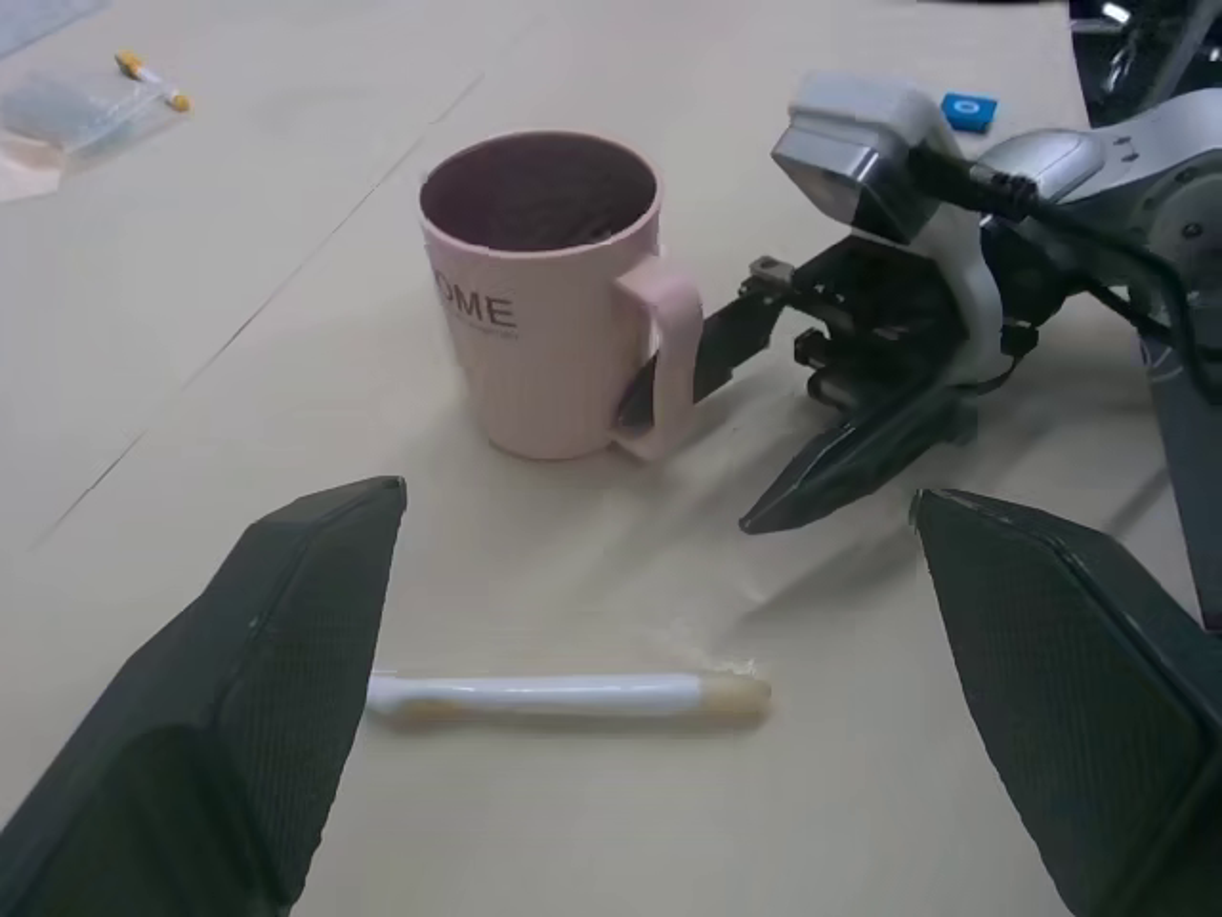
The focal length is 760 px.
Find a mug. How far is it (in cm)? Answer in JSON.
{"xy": [545, 287], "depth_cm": 23.1}
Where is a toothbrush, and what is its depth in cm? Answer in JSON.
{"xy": [564, 692], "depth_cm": 23.2}
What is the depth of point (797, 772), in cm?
21.5
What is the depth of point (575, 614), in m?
0.253
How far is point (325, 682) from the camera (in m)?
0.075
